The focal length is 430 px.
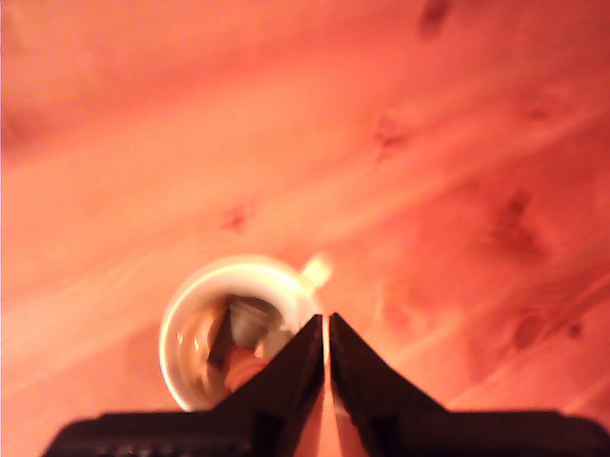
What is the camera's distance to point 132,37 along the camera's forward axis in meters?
0.329

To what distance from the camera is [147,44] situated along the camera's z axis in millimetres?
330

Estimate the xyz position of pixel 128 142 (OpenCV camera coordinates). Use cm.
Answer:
(-12.8, -6.4, 30.7)

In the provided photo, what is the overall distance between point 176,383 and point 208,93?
217 millimetres

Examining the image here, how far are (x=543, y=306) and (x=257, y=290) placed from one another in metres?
0.232

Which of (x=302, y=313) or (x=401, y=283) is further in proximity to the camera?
(x=401, y=283)

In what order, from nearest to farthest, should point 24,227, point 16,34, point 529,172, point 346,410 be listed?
point 346,410, point 24,227, point 16,34, point 529,172

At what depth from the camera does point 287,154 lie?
33.0 centimetres

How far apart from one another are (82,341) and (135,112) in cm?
16.2

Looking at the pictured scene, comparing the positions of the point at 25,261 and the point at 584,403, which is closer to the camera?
the point at 25,261

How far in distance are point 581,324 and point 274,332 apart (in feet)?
0.815

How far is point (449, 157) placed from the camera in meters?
0.359

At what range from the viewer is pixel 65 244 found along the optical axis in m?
0.281

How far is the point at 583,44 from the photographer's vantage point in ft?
1.402

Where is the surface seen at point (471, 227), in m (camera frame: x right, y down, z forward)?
(0.131, -0.004, 0.346)

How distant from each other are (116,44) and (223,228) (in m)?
0.163

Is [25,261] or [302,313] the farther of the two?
[25,261]

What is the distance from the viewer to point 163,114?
0.319 m

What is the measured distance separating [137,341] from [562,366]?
0.307 m

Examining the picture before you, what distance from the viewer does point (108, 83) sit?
0.316m

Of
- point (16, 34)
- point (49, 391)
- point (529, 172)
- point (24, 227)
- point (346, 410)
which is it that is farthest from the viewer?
point (529, 172)

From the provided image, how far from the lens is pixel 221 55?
1.119 ft

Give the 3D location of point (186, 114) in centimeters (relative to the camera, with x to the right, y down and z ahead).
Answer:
(-9.1, -8.8, 32.2)
